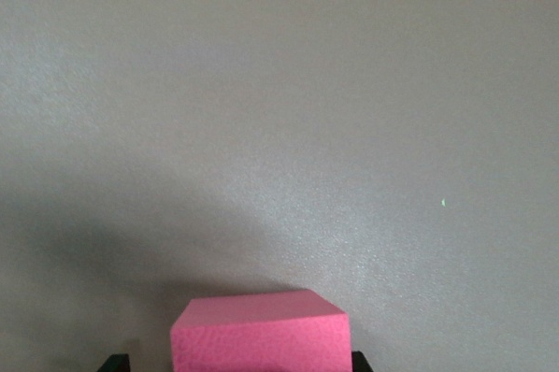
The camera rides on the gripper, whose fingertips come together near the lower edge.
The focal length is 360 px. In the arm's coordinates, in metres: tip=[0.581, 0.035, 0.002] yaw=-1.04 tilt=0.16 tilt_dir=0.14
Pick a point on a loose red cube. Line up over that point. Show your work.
Loose red cube: at (260, 360)
Spot straight below the gripper: (238, 357)
Error right in the image ≈ 0.007 m
Error up in the image ≈ 0.014 m
Image right, in the arm's axes = (cos(yaw), sin(yaw)) = (cos(-1.04), sin(-1.04)) = (0.506, -0.862)
Image up, in the arm's axes = (-sin(yaw), cos(yaw)) = (0.862, 0.506)
Move = error right * image right + error up * image up = 0.007 * (0.506, -0.862) + 0.014 * (0.862, 0.506) = (0.016, 0.001) m
Target = tip + move = (0.581, 0.035) + (0.016, 0.001) = (0.597, 0.036) m
Distance to move = sqrt(0.016^2 + 0.001^2) = 0.016 m
Already lined up (within 0.02 m)? 0.016 < 0.02, so yes
